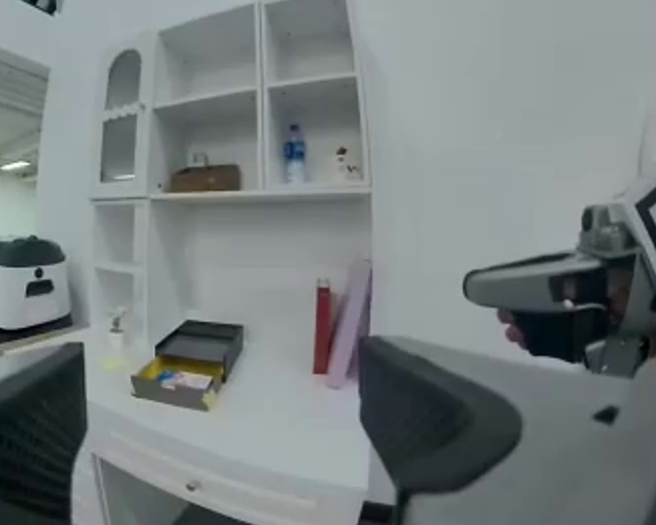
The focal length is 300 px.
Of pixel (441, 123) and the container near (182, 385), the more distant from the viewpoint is pixel (441, 123).
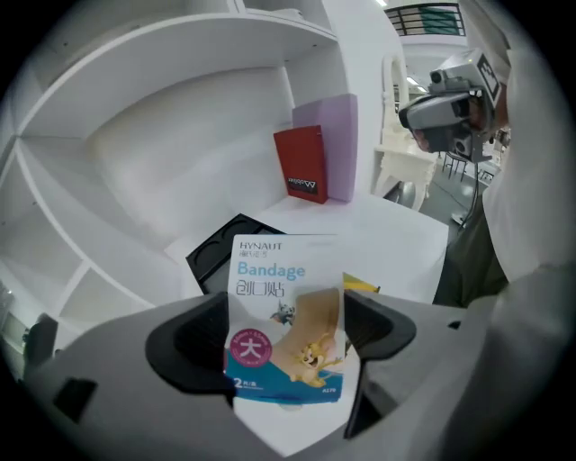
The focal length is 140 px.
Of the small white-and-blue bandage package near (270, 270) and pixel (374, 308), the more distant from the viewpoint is the small white-and-blue bandage package near (270, 270).
